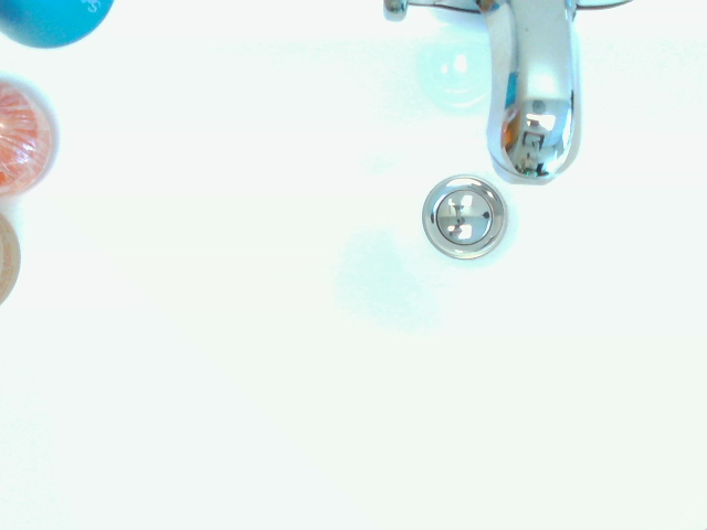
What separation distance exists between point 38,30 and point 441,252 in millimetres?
357

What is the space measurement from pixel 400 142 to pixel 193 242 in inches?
6.94

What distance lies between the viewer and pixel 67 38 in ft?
1.720

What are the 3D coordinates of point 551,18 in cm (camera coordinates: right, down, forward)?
(11.9, -14.5, 40.8)

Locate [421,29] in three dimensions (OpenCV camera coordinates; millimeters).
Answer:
(51, -177, 518)

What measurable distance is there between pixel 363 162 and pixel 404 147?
33 mm

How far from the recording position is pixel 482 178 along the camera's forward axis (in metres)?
0.508

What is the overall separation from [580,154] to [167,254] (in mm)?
322

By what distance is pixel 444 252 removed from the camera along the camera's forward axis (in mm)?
502

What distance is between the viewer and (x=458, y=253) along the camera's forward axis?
49.9 centimetres

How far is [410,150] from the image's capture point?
20.18 inches

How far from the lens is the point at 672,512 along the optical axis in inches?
19.23

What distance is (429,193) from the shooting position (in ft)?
1.662

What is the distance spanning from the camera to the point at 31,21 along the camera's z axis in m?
0.523

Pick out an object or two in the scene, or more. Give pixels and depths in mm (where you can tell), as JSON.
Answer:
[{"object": "spout", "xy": [533, 99]}, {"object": "drain", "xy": [465, 216], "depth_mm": 498}]
